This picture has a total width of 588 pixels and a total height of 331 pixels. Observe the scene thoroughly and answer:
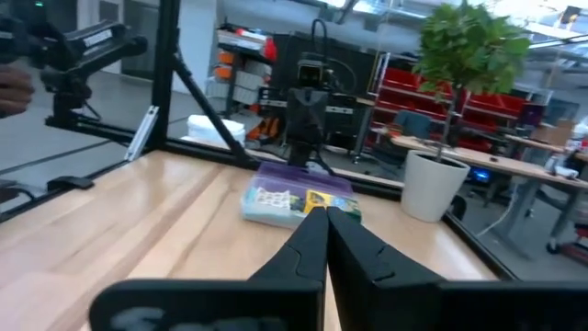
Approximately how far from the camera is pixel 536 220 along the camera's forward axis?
11.662 feet

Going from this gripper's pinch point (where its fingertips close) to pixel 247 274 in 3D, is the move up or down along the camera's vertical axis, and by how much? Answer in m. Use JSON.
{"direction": "down", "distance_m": 0.117}

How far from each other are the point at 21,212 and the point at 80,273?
0.162m

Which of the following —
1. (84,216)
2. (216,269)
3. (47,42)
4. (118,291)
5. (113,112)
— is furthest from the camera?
(113,112)

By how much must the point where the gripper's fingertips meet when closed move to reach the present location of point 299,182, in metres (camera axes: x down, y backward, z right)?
(0.014, -0.515, -0.002)

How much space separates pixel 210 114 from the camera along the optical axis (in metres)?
0.711

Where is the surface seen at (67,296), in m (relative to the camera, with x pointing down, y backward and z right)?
(0.126, -0.287, -0.222)

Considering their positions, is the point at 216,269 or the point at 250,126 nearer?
the point at 216,269

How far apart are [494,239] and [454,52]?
9.144ft

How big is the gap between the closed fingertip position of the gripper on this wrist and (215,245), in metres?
0.346

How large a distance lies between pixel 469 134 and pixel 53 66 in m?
4.029

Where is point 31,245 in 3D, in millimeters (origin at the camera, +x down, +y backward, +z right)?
(91, -339, -304)

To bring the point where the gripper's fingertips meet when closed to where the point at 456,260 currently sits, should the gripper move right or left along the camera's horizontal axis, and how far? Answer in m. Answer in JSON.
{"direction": "right", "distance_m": 0.274}

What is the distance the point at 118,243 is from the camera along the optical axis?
377 millimetres

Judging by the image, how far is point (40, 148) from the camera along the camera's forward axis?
2.491 m

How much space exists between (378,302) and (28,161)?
9.710 feet

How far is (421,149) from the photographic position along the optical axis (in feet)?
7.644

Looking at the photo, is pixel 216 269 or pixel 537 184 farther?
pixel 537 184

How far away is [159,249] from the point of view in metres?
0.382

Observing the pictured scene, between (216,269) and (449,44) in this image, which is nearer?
(216,269)

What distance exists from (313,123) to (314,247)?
0.467 meters

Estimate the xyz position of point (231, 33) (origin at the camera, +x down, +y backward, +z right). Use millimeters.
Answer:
(-1203, -2682, -584)

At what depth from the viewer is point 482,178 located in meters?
3.837

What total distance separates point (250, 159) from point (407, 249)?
41.2 cm

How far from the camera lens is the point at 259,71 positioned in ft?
9.493

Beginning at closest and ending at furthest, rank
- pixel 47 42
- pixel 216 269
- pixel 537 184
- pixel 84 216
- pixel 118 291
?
pixel 118 291, pixel 216 269, pixel 84 216, pixel 47 42, pixel 537 184

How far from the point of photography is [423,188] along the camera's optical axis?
0.655 m
